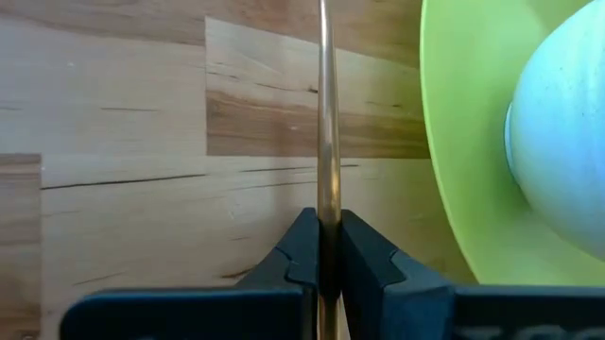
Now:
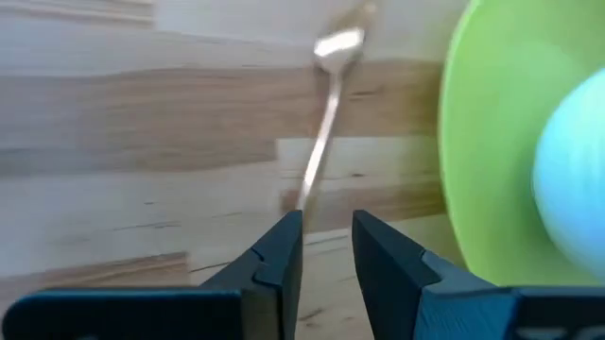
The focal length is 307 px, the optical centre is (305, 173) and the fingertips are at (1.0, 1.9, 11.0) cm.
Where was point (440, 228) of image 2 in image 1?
[415, 175]
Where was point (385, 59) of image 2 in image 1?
out of view
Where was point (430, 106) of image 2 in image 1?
[408, 29]
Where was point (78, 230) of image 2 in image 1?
out of view
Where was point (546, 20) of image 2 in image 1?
out of view
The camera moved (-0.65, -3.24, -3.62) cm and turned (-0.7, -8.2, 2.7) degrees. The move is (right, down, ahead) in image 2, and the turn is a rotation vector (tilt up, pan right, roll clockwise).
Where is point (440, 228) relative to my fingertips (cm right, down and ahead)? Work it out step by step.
Match in image 1: (415, 175)
Lens distortion: small
With the camera's turn undone = (415, 175) rotated by (0.7, 8.2, -2.7) degrees = (468, 165)
Parallax in y = 165 − 228 = -63 px
Pixels from centre = 165 − 173 = -8 px
Depth = (focal length × move down − pixels from centre × move ahead) ÷ parallax = (307 × (-3.24) − (-8) × (-3.62)) ÷ (-63) = (-994.68 − 28.96) ÷ (-63) = -1023.64 ÷ (-63) = 16.2 cm
Right of the camera = (x − centre x) × depth ÷ focal length = (440 − 305) × 16.2 ÷ 307 = 7.1 cm
Down from the camera = (y − centre y) × depth ÷ focal length = (228 − 173) × 16.2 ÷ 307 = 2.9 cm
From the fingertips = (right, down, depth) − fingertips = (7.1, 2.9, 16.2) − (1.0, 1.9, 11.0) = (6.1, 1.0, 5.2) cm
Between the fingers? no
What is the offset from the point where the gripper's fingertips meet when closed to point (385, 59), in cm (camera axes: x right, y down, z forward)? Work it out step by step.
Match in image 1: out of view, so can't triangulate
Depth ≈ 15.5 cm
Right of the camera = (x − centre x) × depth ÷ focal length = (385 − 305) × 15.5 ÷ 307 = 4.0 cm
Down from the camera = (y − centre y) × depth ÷ focal length = (59 − 173) × 15.5 ÷ 307 = -5.8 cm
From the fingertips = (right, down, depth) − fingertips = (4.0, -5.8, 15.5) − (1.0, 1.9, 11.0) = (3.0, -7.7, 4.5) cm
Between the fingers? no
